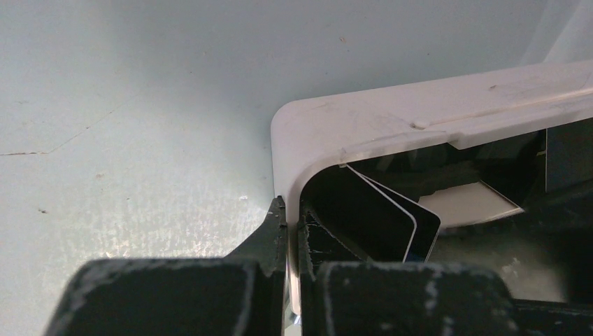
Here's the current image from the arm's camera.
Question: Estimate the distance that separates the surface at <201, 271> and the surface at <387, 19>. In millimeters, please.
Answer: 160 millimeters

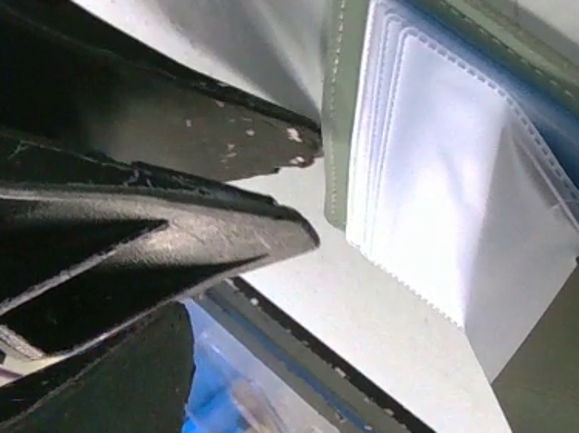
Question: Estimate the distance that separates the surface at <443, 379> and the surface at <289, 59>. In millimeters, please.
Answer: 136 millimeters

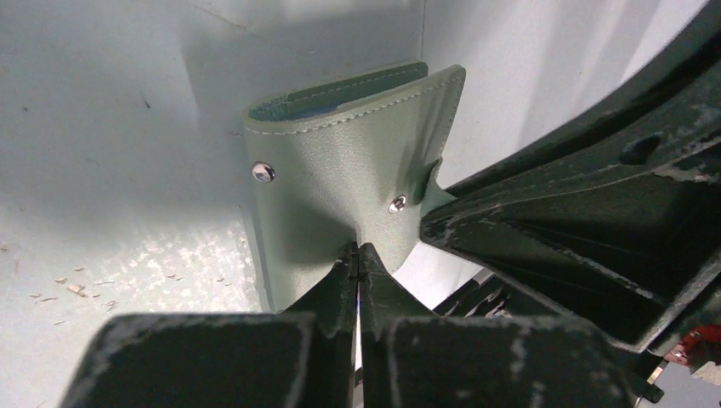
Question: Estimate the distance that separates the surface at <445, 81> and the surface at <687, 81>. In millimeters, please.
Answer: 64 millimeters

